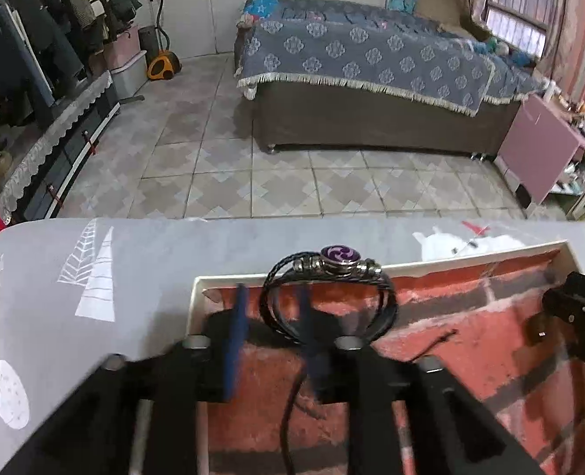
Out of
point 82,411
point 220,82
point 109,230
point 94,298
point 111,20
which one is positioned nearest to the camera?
point 82,411

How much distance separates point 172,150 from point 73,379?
1570 mm

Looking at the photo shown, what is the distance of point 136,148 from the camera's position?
146.2cm

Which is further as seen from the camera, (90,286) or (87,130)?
(87,130)

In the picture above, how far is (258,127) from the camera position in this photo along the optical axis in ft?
4.371

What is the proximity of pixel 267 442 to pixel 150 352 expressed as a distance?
8.5 centimetres

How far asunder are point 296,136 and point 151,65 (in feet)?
6.414

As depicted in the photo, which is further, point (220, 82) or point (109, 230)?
point (220, 82)

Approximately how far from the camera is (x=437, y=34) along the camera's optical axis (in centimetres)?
192.6

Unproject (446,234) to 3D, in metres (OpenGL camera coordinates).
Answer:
(0.128, 0.001, -0.201)

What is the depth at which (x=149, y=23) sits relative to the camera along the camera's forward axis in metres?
1.922

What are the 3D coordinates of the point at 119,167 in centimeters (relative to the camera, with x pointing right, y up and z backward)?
(-102.7, 41.3, -135.2)

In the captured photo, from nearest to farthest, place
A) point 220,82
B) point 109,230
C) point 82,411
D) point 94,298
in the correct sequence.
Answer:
1. point 82,411
2. point 94,298
3. point 109,230
4. point 220,82

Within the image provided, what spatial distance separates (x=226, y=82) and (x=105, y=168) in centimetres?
128.3

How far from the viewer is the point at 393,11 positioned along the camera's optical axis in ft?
6.448

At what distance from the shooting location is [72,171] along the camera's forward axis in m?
1.247

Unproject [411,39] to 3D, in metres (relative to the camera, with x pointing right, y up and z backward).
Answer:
(0.563, 0.881, -0.906)

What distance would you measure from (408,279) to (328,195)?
113.6 cm

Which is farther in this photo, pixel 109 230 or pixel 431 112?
pixel 431 112

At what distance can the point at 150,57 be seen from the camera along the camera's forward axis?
2.040m

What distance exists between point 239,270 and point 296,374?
0.076 metres

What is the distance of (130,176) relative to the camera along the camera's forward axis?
4.284ft

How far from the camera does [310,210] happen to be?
3.987ft
